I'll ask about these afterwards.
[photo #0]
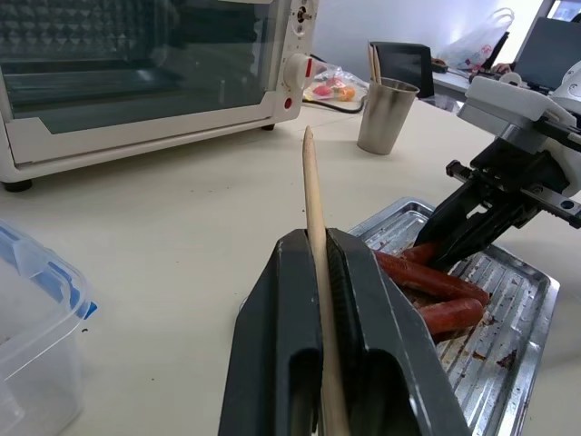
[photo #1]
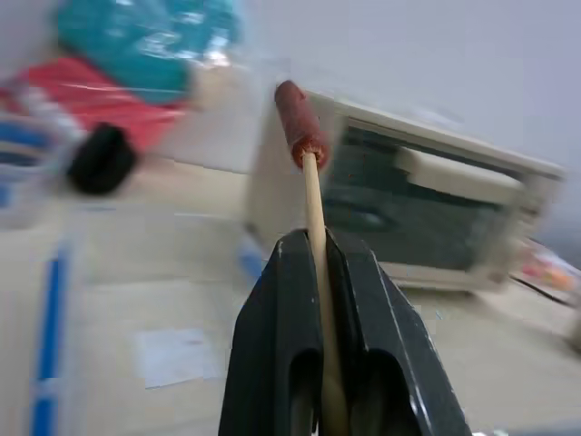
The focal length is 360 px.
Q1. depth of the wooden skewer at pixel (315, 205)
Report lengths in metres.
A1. 0.102

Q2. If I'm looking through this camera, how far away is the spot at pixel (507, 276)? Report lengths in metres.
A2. 0.439

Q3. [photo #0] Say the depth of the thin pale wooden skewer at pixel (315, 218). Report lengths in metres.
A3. 0.104

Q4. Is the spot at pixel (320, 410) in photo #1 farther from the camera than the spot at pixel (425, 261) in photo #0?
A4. nope

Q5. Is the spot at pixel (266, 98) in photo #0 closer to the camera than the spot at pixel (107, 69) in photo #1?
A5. yep

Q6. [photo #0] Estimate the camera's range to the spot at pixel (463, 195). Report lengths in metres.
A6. 0.273

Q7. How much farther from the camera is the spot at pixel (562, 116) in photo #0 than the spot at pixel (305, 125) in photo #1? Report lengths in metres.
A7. 0.071

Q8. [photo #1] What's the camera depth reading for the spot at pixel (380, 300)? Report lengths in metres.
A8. 0.066

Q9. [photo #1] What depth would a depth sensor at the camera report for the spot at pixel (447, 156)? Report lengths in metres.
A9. 0.347

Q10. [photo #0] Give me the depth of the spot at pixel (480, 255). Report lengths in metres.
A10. 0.309

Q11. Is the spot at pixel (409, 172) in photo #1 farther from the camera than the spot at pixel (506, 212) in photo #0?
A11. yep

